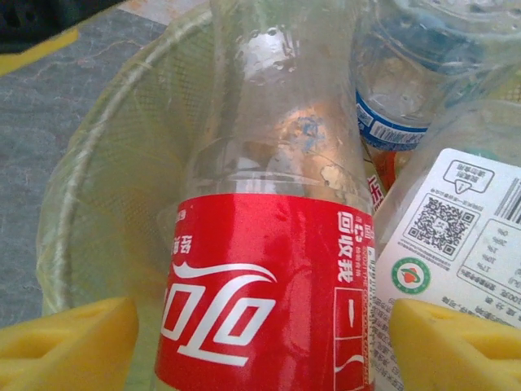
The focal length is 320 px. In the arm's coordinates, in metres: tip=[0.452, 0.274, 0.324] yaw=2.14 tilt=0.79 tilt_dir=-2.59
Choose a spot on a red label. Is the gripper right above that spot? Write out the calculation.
Red label: at (269, 285)
Going straight down, the gripper lands at: (265, 312)
Gap right in the picture ≈ 0.000 m
Gap up in the picture ≈ 0.006 m
Picture right, in the arm's axes = (cos(yaw), sin(yaw)) = (cos(2.14), sin(2.14)) = (-0.539, 0.842)
Picture up, in the arm's axes = (-sin(yaw), cos(yaw)) = (-0.842, -0.539)
Move = gap right · picture right + gap up · picture up = 0.000 · (-0.539, 0.842) + 0.006 · (-0.842, -0.539) = (-0.005, -0.003) m
Goal = tip + move = (0.452, 0.274) + (-0.005, -0.003) = (0.447, 0.271) m
Distance to move = √((-0.005)² + (-0.003)²) = 0.006 m
Lined up (within 0.02 m)? 0.006 < 0.02, so yes
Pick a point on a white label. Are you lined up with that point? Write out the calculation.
White label: at (464, 236)
Going straight down, the gripper lands at: (265, 312)
Gap right in the picture ≈ 0.063 m
Gap up in the picture ≈ 0.023 m
Picture right, in the arm's axes = (cos(yaw), sin(yaw)) = (cos(2.14), sin(2.14)) = (-0.539, 0.842)
Picture up, in the arm's axes = (-sin(yaw), cos(yaw)) = (-0.842, -0.539)
Move = gap right · picture right + gap up · picture up = 0.063 · (-0.539, 0.842) + 0.023 · (-0.842, -0.539) = (-0.053, 0.041) m
Goal = tip + move = (0.452, 0.274) + (-0.053, 0.041) = (0.399, 0.315) m
Distance to move = √((-0.053)² + 0.041²) = 0.067 m
Lined up (within 0.02 m)? 0.067 ≥ 0.02, so no
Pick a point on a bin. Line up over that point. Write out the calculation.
Bin: at (107, 187)
Going straight down, the gripper lands at: (265, 312)
Gap right in the picture ≈ -0.067 m
Gap up in the picture ≈ 0.049 m
Picture right, in the arm's axes = (cos(yaw), sin(yaw)) = (cos(2.14), sin(2.14)) = (-0.539, 0.842)
Picture up, in the arm's axes = (-sin(yaw), cos(yaw)) = (-0.842, -0.539)
Move = gap right · picture right + gap up · picture up = -0.067 · (-0.539, 0.842) + 0.049 · (-0.842, -0.539) = (-0.005, -0.083) m
Goal = tip + move = (0.452, 0.274) + (-0.005, -0.083) = (0.447, 0.191) m
Distance to move = √((-0.005)² + (-0.083)²) = 0.083 m
Lined up before moving (within 0.02 m)? 0.083 ≥ 0.02, so no
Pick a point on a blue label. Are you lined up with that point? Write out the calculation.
Blue label: at (392, 133)
Going straight down, the gripper lands at: (265, 312)
Gap right in the picture ≈ 0.065 m
Gap up in the picture ≈ 0.083 m
Picture right, in the arm's axes = (cos(yaw), sin(yaw)) = (cos(2.14), sin(2.14)) = (-0.539, 0.842)
Picture up, in the arm's axes = (-sin(yaw), cos(yaw)) = (-0.842, -0.539)
Move = gap right · picture right + gap up · picture up = 0.065 · (-0.539, 0.842) + 0.083 · (-0.842, -0.539) = (-0.105, 0.010) m
Goal = tip + move = (0.452, 0.274) + (-0.105, 0.010) = (0.347, 0.284) m
Distance to move = √((-0.105)² + 0.010²) = 0.105 m
Lined up (within 0.02 m)? 0.105 ≥ 0.02, so no
